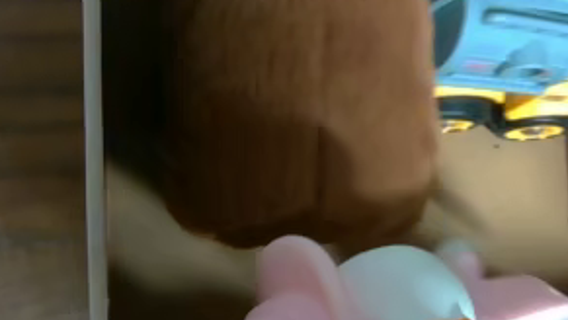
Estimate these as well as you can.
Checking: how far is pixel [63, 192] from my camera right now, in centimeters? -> The depth is 20.8 centimeters.
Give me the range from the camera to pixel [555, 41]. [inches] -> The depth is 7.0 inches.
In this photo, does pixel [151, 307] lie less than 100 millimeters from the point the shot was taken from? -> No.
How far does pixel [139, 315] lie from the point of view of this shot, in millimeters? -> Looks like 205 millimeters.
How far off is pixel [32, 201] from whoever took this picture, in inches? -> Pixel [32, 201] sits about 8.1 inches away.
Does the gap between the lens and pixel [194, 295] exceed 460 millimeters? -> No.
